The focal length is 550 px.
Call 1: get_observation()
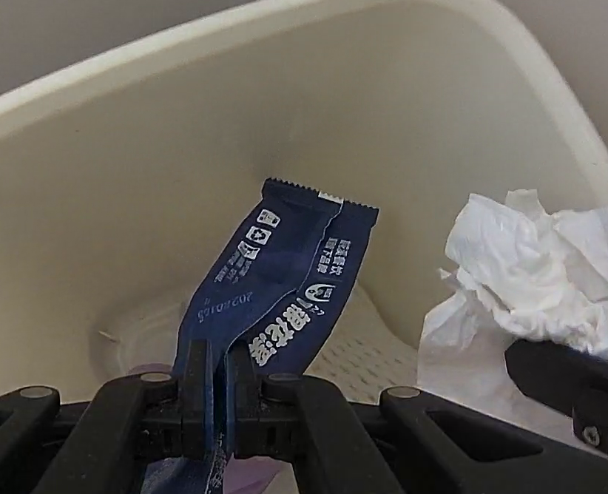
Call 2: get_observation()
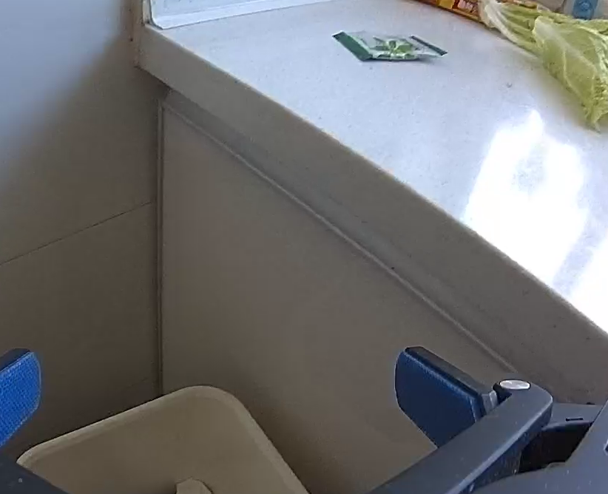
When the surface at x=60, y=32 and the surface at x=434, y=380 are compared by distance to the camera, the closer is the surface at x=434, y=380.
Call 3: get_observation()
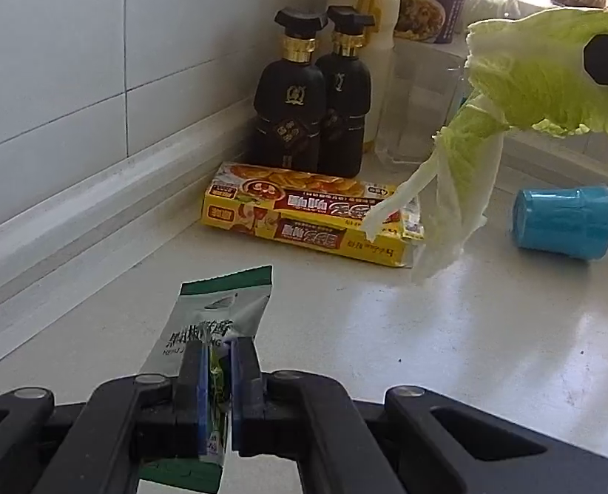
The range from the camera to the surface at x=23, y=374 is 24.2 centimetres.
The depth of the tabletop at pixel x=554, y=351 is 31.5 centimetres.
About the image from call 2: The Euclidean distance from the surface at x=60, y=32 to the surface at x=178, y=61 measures 8.5 centimetres.
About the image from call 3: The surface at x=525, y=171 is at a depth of 48.0 centimetres.
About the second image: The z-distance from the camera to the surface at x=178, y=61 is 34.8 centimetres.
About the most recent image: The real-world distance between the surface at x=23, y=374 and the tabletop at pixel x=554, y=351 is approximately 30.5 centimetres.
